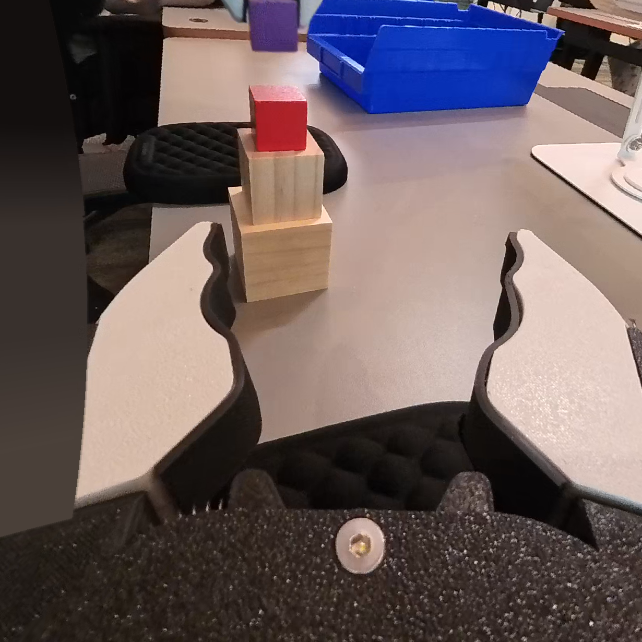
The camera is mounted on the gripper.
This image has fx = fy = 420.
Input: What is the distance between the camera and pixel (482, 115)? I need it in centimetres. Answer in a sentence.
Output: From where the picture was taken, pixel (482, 115) is about 51.5 centimetres away.
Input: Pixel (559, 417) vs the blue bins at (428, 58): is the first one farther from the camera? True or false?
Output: false
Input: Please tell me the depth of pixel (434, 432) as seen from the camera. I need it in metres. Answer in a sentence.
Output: Pixel (434, 432) sits 0.181 metres from the camera.
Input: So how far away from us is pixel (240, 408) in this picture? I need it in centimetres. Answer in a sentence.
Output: Looking through the camera, pixel (240, 408) is about 7.6 centimetres away.
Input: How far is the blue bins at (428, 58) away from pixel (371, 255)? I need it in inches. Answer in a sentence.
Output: From the blue bins at (428, 58) to pixel (371, 255) it is 12.7 inches.
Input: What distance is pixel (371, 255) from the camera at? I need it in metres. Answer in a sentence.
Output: From the lens, pixel (371, 255) is about 0.293 metres away.
